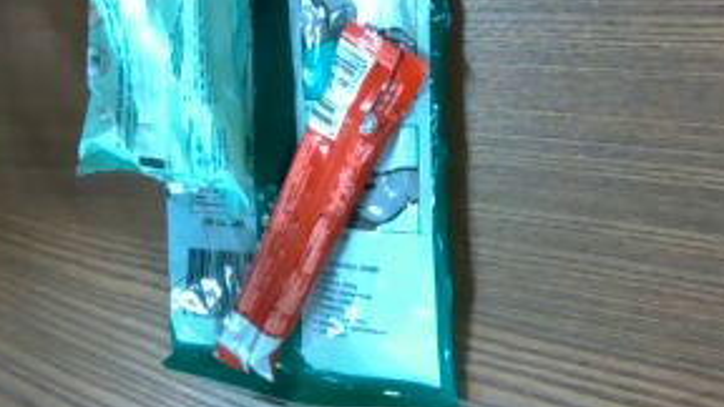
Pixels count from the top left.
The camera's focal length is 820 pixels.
Q1. How far back from the lens is the green package seen at (403,327)? (in mm) Roughly is fine. Don't use digits.
A1. Three hundred four millimetres.

Q2. Depth to the surface at (433,144), please. (in mm) Roughly is fine. Don't use digits.
A2. Two hundred eighty-five millimetres.

Q3. Estimate how far from the lens the surface at (114,199) is. (in mm) Roughly is fine. Don't use digits.
A3. Three hundred eighty-nine millimetres.

Q4. what is distance of the surface at (66,214) to the camera
(in mm) Roughly is fine. Don't use digits.
A4. Four hundred eight millimetres.

Q5. Estimate the real-world distance between the surface at (114,199) and the green package seen at (403,327). (in mm) Roughly is fine. Don't use digits.
A5. One hundred sixty-six millimetres.

